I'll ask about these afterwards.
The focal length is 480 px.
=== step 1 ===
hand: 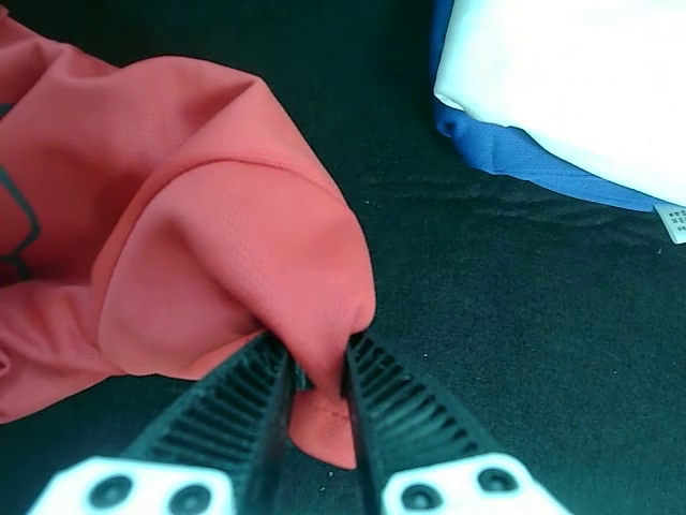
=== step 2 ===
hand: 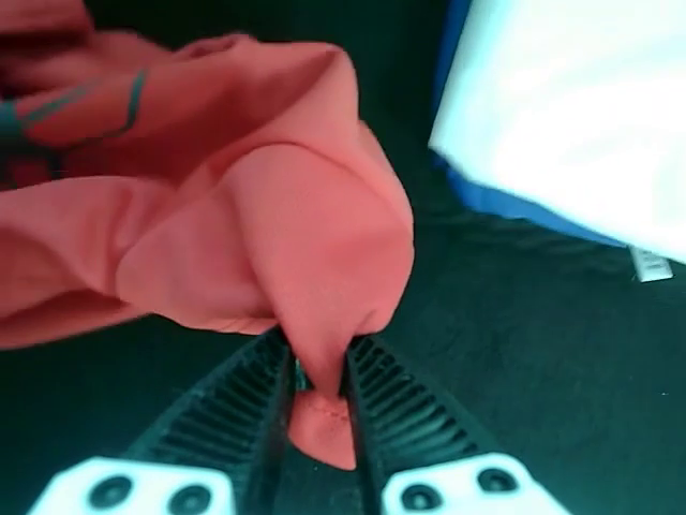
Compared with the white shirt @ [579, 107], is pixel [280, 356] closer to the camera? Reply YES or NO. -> YES.
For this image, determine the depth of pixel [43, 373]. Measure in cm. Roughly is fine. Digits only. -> 22
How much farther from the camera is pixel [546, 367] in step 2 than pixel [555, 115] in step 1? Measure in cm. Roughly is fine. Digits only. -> 7
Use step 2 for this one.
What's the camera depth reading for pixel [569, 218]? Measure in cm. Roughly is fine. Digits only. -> 20
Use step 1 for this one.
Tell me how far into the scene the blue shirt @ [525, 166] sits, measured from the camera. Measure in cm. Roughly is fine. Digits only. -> 19
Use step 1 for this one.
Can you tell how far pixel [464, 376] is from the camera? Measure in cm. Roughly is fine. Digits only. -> 21
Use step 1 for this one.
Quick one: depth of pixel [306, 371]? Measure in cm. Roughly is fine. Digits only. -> 12
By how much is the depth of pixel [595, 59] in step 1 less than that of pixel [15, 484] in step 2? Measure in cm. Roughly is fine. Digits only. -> 4
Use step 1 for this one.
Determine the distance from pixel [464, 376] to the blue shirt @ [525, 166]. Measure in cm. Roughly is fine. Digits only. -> 9
